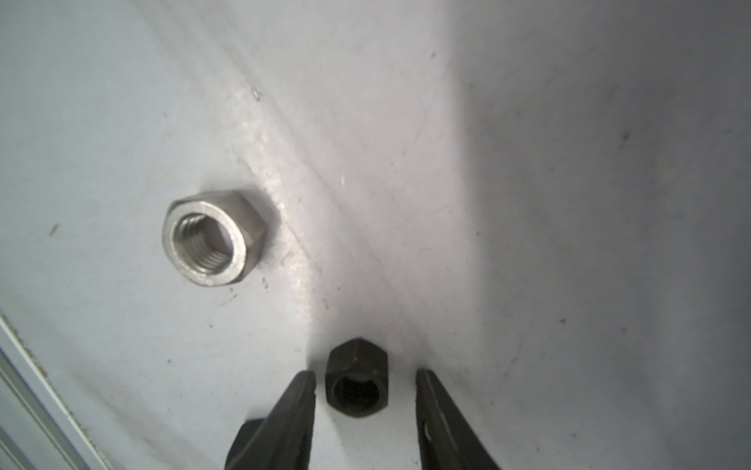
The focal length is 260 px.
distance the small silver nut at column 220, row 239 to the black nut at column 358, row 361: 6 centimetres
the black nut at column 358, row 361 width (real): 2 centimetres
